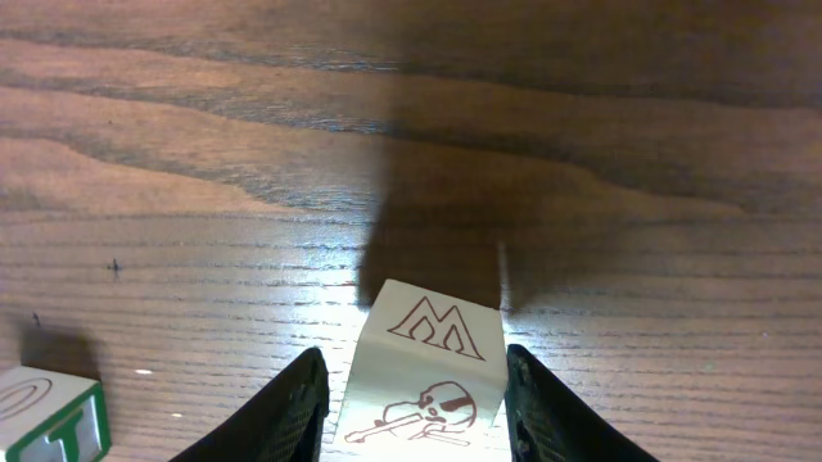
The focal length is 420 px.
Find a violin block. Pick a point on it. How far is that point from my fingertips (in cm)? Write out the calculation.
Where the fingertips would meet: pixel (406, 382), depth ≈ 9.5 cm
Violin block: pixel (429, 367), depth ≈ 8.0 cm
Forward = object depth − fingertip depth = 8.0 − 9.5 = -1.5 cm
Right of the fingertips ≈ 0.5 cm
Down from the fingertips ≈ -0.8 cm
Straight-line distance = √(forward² + right² + down²) = √((-1.5)² + 0.5² + (-0.8)²) = 1.8 cm
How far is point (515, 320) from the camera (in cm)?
10.9
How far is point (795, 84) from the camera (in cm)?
8.5
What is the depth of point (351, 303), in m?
0.114
